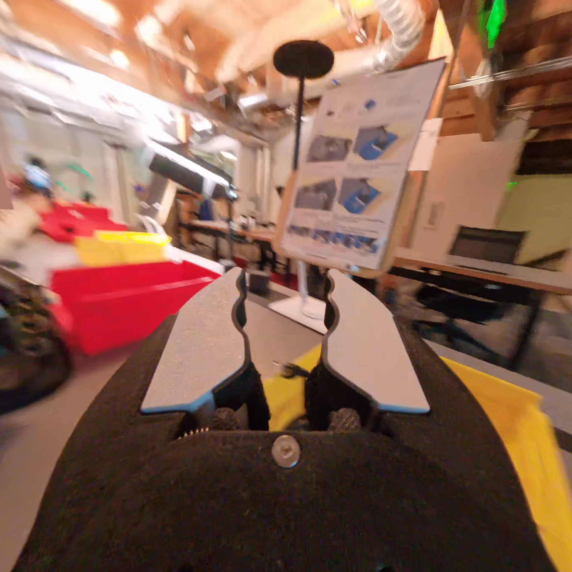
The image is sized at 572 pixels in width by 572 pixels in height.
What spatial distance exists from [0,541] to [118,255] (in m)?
0.89

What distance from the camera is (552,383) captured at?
5.495 feet

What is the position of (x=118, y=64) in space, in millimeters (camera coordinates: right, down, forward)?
(-2763, -3659, 3964)

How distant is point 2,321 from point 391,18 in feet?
10.59

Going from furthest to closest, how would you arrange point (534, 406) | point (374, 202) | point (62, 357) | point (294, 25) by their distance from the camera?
point (294, 25) > point (374, 202) > point (62, 357) > point (534, 406)

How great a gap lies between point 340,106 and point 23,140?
6.73 meters

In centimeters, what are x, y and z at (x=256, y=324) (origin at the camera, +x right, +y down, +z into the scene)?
(-7.1, 9.2, 57.2)

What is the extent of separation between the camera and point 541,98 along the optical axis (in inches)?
163.33

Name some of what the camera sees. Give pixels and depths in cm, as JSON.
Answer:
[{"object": "yellow bin", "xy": [523, 438], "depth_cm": 23.5}, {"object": "red bin", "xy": [123, 297], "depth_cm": 40.9}, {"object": "stand", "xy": [349, 173], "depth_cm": 55.4}]

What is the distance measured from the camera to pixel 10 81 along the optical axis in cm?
419.1

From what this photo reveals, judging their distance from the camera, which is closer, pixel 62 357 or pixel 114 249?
pixel 62 357

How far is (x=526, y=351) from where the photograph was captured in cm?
209.6

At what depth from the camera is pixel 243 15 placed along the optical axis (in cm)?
322.8

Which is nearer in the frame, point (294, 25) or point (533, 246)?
point (294, 25)

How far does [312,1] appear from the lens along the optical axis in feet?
9.21

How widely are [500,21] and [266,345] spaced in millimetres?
4023

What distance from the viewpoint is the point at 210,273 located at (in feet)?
1.95

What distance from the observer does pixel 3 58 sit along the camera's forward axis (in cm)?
398.0
